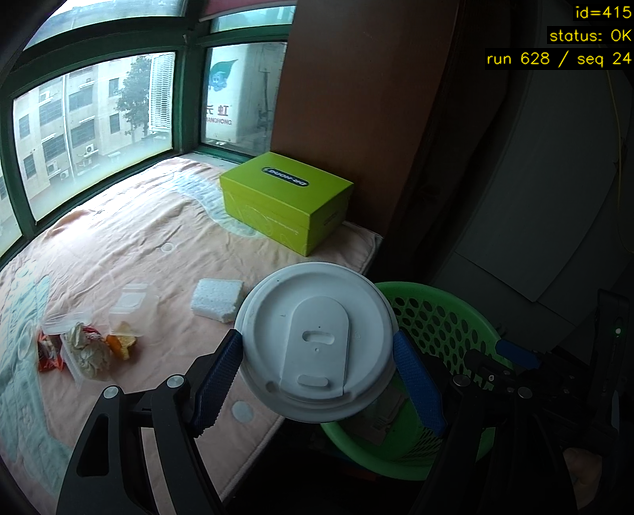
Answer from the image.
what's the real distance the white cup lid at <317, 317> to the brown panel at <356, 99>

40.3 centimetres

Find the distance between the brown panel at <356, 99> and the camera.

35.0 centimetres

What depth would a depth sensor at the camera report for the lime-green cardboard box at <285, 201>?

35.7 centimetres

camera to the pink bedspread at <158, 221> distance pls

40.7 centimetres

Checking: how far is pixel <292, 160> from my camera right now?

45.7 centimetres

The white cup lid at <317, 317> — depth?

12.2 centimetres

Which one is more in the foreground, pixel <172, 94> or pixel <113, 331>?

Pixel <113, 331>

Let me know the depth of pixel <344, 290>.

13.1 centimetres

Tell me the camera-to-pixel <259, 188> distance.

37.7 centimetres

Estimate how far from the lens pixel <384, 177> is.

41.7 centimetres

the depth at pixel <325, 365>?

10.9 centimetres

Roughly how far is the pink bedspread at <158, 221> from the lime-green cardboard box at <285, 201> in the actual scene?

27.4 centimetres

